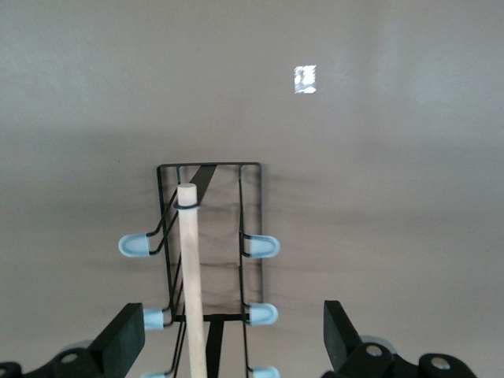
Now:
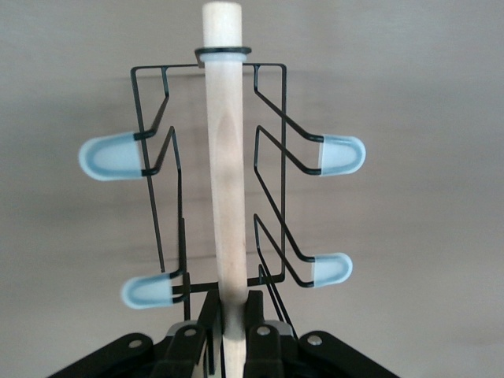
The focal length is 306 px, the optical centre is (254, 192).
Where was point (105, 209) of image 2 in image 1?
[160, 265]
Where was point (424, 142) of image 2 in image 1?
[455, 229]
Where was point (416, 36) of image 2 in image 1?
[449, 140]
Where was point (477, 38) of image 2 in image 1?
out of view
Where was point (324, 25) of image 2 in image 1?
[369, 127]
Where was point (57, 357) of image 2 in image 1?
out of view
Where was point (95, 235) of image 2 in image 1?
[146, 287]
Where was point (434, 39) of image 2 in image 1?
[465, 144]
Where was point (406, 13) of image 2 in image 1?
[441, 122]
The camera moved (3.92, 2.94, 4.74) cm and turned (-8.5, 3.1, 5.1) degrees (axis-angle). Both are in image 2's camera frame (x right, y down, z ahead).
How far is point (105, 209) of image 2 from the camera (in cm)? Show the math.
In image 1: (160, 265)
Lens distortion: small
Corrected for the turn = (160, 265) rotated by (8.5, -3.1, -5.1) degrees = (149, 228)
Disparity in x = 149 - 105 = 44 px
Pixels from centre = 149 - 254 = -105 px
Depth = (focal length * move right - pixels from centre * move ahead) / disparity = (306 * 3.92 - (-105) * 4.74) / 44 = (1199.52 - (-497.7)) / 44 = 1697.22 / 44 = 38.6 cm
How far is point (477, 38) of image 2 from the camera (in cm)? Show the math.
In image 1: out of view, so can't triangulate
Depth by eye ≈ 34.8 cm
